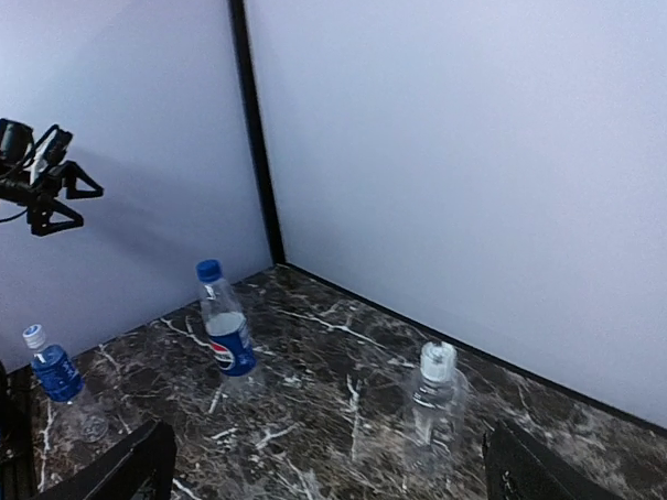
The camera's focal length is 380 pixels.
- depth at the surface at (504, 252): 524 mm.
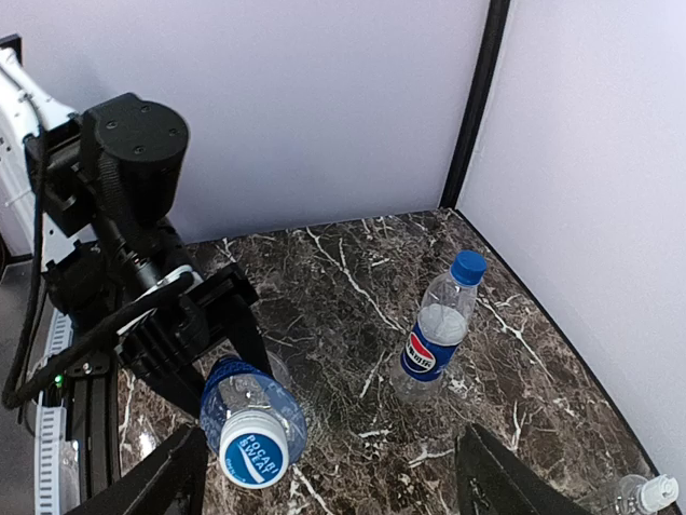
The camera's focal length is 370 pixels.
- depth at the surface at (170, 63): 471 mm.
